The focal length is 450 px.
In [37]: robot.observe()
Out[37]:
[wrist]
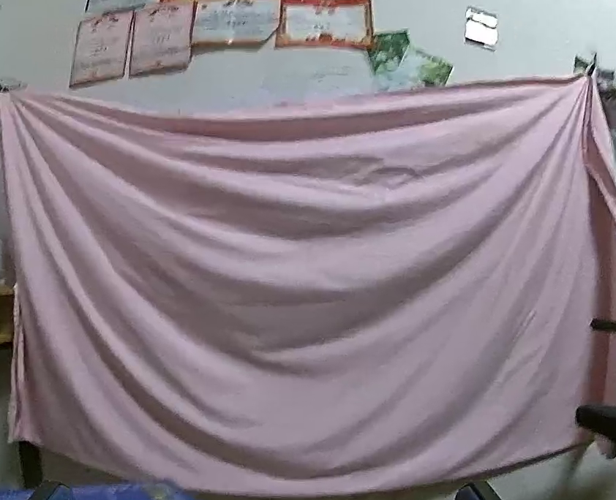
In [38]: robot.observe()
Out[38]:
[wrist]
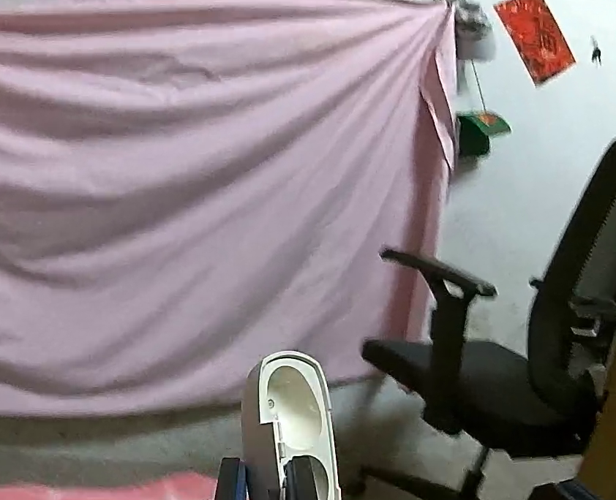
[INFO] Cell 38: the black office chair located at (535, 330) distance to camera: 61.1 centimeters
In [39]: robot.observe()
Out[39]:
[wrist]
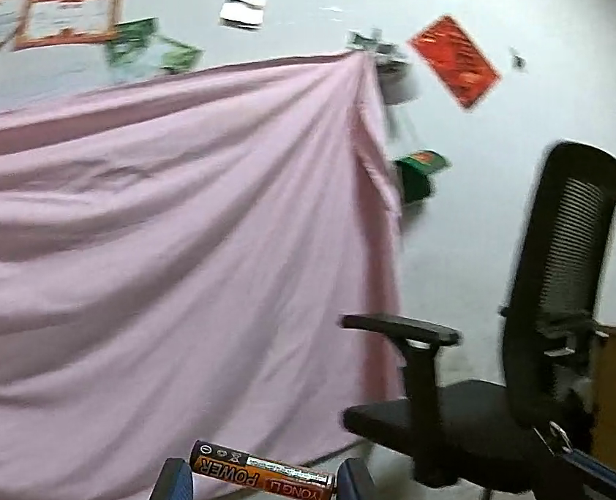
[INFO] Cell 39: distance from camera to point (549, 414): 58.3 centimeters
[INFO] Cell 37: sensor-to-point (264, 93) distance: 120.4 centimeters
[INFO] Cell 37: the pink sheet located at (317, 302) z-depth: 108.1 centimeters
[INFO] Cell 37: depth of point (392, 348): 109.5 centimeters
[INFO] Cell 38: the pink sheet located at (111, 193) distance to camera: 91.5 centimeters
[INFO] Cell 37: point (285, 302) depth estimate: 107.7 centimeters
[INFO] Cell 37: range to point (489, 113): 116.4 centimeters
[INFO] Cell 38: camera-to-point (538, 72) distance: 135.9 centimeters
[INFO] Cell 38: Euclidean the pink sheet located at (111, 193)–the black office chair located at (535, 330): 86.0 centimeters
